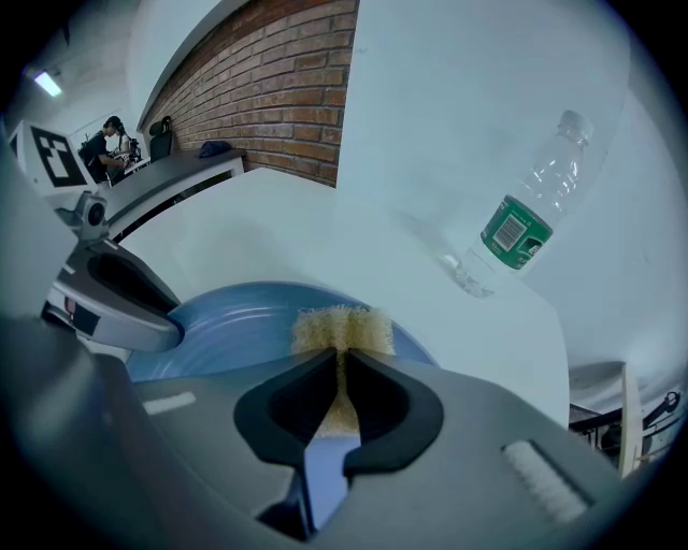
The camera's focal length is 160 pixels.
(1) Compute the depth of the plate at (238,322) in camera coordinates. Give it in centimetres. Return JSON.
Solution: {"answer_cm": 11}
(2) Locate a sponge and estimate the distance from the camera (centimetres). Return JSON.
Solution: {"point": [342, 327], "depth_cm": 12}
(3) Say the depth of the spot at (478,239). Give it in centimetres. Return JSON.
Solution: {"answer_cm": 16}
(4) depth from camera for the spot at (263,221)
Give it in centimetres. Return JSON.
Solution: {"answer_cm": 23}
